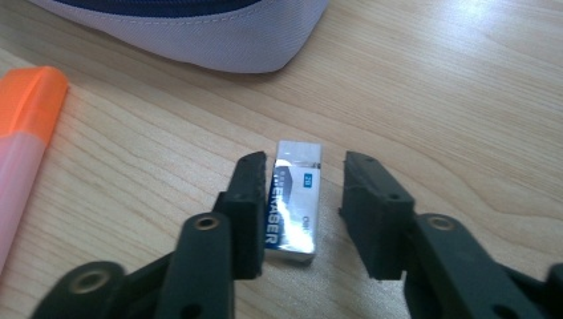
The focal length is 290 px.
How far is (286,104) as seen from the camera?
0.455 feet

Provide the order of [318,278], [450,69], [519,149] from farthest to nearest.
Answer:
[450,69], [519,149], [318,278]

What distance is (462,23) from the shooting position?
17.0cm

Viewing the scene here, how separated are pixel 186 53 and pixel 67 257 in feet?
0.303

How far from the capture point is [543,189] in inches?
4.53

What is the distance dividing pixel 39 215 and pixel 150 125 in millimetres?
55

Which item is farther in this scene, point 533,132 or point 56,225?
point 533,132

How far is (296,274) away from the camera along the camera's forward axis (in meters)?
0.099

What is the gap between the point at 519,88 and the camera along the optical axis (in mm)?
143

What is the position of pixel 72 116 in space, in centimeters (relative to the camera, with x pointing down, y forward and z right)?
(-2.0, 13.5, -9.9)

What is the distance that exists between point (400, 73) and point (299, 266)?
0.110m

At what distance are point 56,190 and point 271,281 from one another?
94mm

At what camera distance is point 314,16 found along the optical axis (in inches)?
5.99

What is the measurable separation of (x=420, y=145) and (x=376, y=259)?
7.3 centimetres

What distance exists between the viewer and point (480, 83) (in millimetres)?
145

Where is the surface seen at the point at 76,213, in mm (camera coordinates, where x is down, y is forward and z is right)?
(21, 111, -79)

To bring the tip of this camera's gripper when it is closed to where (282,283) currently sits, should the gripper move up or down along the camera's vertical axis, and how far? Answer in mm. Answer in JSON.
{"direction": "down", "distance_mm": 36}

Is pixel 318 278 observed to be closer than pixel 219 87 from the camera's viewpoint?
Yes

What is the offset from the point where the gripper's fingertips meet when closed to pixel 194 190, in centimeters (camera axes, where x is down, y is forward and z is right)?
(0.6, 0.3, -4.3)

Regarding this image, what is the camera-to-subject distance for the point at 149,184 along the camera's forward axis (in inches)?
4.61

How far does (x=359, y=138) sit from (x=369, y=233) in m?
0.062

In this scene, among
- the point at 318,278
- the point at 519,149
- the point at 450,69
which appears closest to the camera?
the point at 318,278

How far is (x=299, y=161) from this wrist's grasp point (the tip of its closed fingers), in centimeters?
0.7

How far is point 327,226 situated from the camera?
0.354ft

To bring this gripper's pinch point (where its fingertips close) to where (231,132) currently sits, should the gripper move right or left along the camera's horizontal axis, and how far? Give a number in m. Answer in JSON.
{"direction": "left", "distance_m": 0.031}

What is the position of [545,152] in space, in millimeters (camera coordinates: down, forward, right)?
(-3, 124, 114)
